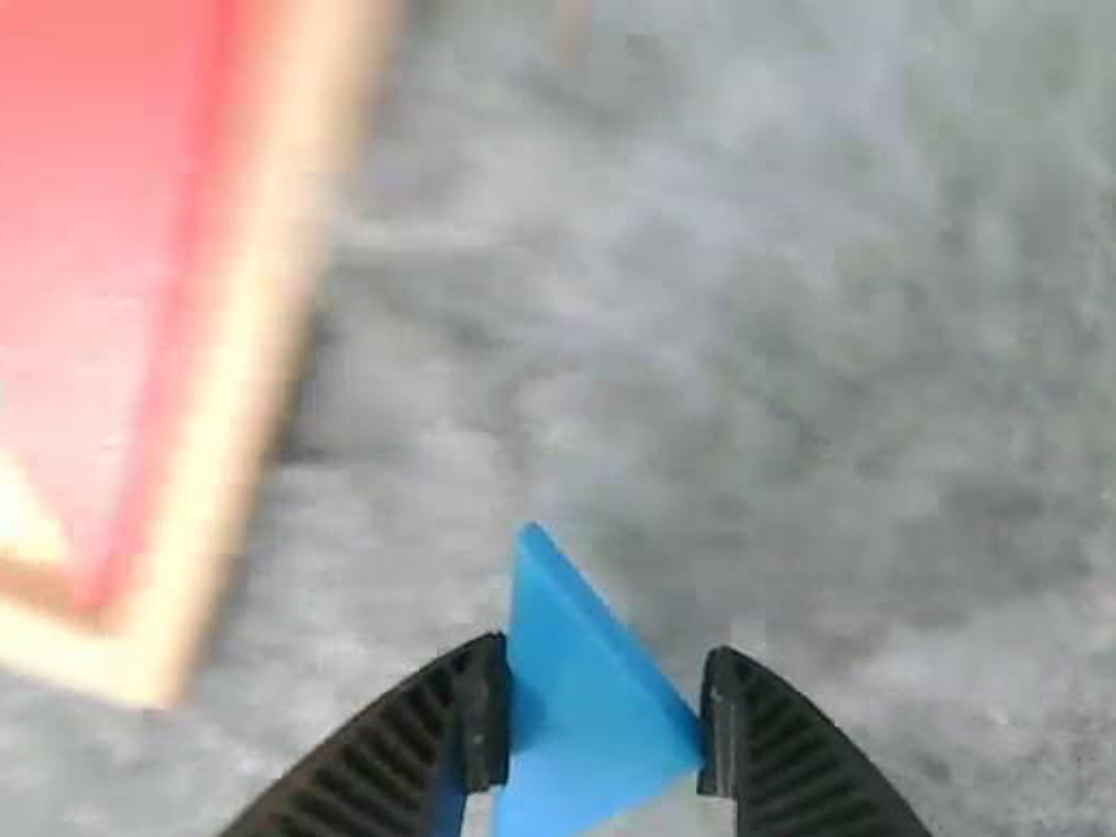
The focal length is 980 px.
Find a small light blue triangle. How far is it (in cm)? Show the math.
Location: (574, 725)
Edges: (511, 697), (690, 709)
Span in pixels = √((690 − 511)² + (709 − 697)²) = 179 px
True span ≈ 2.2 cm
Distance from the camera = focal length × true span ÷ span in pixels = 980 × 2.2 ÷ 179 = 12.0 cm
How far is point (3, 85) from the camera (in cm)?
10.9
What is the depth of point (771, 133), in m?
0.12
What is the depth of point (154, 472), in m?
0.13
